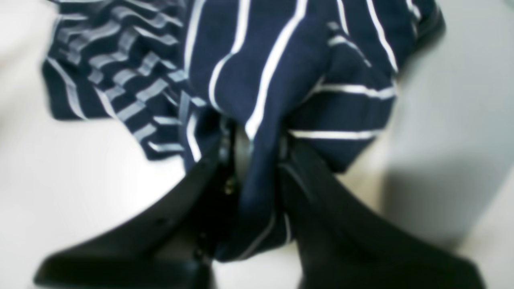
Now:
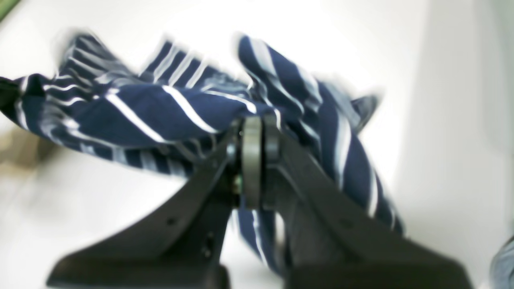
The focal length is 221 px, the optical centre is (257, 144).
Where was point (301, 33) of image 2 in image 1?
out of view
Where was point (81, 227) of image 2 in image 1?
[40, 161]
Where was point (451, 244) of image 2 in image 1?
[483, 101]
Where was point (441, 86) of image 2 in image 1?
out of view
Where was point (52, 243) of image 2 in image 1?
[16, 183]
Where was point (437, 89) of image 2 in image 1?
out of view
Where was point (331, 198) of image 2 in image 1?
on the gripper
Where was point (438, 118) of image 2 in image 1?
out of view
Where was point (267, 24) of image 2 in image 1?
out of view
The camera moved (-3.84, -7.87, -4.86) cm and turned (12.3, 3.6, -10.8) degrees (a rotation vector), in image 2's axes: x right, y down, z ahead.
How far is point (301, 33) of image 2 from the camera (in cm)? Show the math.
In image 1: out of view, so can't triangulate
Depth ≈ 36.7 cm
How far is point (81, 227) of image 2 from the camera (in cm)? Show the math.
In image 1: (40, 161)
Lens distortion: small
Corrected for the turn = (40, 161) rotated by (-12.3, -3.6, 10.8) degrees = (2, 166)
Shift in x = 2 − 81 = -79 px
Pixels from centre = 2 − 257 = -255 px
Depth = (focal length × move right − pixels from centre × move ahead) ÷ shift = (221 × (-3.84) − (-255) × (-4.86)) ÷ (-79) = (-848.64 − 1239.3) ÷ (-79) = -2087.94 ÷ (-79) = 26.4 cm
